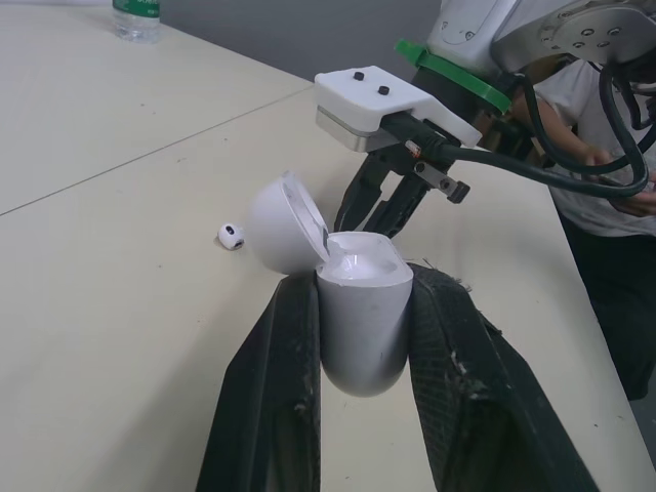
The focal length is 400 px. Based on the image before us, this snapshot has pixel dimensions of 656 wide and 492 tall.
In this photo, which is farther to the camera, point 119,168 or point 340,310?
point 119,168

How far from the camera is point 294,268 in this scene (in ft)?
0.29

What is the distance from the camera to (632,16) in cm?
20.7

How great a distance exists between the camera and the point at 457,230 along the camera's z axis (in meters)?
0.38

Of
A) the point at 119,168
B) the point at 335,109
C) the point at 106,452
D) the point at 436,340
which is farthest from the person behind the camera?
the point at 119,168

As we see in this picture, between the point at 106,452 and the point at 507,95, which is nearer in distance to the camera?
the point at 106,452

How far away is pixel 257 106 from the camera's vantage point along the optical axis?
1.675 ft

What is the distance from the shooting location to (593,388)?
270 millimetres

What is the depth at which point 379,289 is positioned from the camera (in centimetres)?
7.8

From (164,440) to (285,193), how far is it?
0.13m

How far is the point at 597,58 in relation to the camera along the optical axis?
0.745 ft

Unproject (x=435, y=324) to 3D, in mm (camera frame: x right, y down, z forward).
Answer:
(18, 13, 69)

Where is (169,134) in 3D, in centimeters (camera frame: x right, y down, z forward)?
(-14.8, -10.4, 37.7)

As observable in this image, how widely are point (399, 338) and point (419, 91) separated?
0.17m

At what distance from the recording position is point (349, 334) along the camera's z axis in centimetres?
8.2

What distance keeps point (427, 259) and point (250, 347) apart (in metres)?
0.27

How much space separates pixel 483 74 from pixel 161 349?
23.0cm
